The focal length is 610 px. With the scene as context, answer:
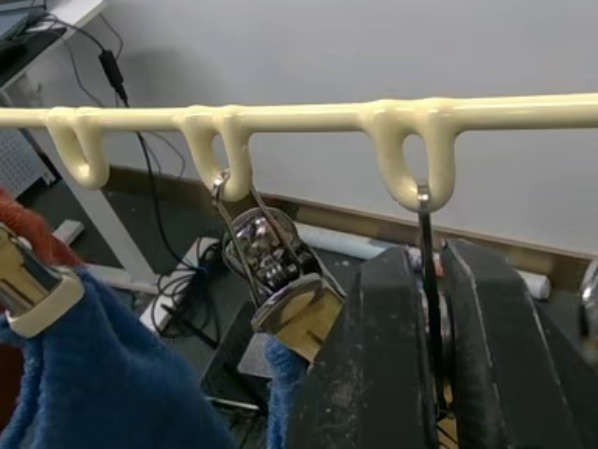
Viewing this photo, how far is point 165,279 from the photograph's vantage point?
1280mm

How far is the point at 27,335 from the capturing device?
0.641 feet

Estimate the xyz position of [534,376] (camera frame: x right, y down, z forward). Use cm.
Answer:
(2.6, 1.7, 6.4)

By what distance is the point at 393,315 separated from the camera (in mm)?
75

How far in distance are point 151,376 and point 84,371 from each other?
0.032 meters

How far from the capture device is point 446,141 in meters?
0.102

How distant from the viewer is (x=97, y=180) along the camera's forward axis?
0.509ft

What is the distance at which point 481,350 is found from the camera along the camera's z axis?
7.0 cm

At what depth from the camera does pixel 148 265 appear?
1291 millimetres

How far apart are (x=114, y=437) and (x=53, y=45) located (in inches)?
35.87

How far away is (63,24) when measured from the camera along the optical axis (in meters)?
1.027

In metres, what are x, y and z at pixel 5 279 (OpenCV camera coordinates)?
(-0.084, 0.016, 0.187)

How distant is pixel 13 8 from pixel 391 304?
49.08 inches

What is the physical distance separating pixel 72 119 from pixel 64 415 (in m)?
0.107

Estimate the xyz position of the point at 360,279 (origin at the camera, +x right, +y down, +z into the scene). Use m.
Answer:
(0.009, 0.008, 0.084)

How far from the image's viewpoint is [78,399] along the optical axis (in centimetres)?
21.0
